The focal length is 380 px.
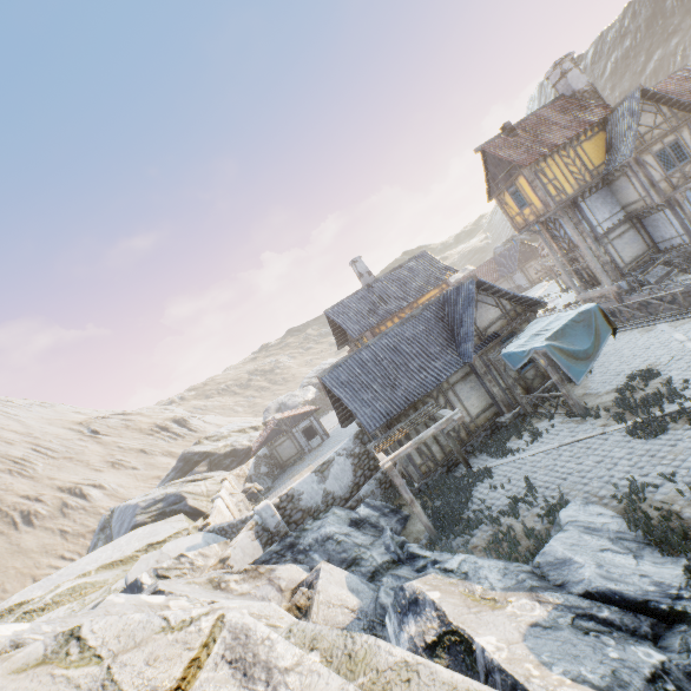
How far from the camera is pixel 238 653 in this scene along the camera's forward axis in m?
4.05

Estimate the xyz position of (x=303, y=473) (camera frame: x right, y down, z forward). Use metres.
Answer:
(-3.48, 10.64, 31.39)

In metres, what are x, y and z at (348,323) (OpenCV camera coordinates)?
(0.22, -1.58, 27.40)

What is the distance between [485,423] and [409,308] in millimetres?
12834

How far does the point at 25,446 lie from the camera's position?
6333cm

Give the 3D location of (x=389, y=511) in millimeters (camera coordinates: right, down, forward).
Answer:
(1737, 6505, 14870)

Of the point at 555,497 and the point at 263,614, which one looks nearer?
the point at 263,614

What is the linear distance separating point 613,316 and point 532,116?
14233mm

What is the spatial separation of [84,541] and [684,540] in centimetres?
5780

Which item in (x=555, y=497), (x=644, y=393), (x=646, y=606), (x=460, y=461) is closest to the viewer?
(x=646, y=606)

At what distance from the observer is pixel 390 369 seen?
17.4 meters

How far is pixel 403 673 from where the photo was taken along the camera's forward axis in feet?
15.7

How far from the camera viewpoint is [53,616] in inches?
609

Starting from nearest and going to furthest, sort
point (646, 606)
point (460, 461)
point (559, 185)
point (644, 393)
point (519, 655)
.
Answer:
point (519, 655), point (646, 606), point (644, 393), point (460, 461), point (559, 185)

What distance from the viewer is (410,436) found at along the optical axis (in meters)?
16.1

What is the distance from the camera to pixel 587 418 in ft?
44.7

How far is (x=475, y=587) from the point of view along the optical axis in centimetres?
746

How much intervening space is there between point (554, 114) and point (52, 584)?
3877 cm

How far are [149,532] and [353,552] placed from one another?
19.2 m

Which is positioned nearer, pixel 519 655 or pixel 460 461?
pixel 519 655

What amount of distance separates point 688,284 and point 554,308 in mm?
11168

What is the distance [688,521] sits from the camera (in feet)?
25.9

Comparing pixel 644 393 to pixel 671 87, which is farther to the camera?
pixel 671 87
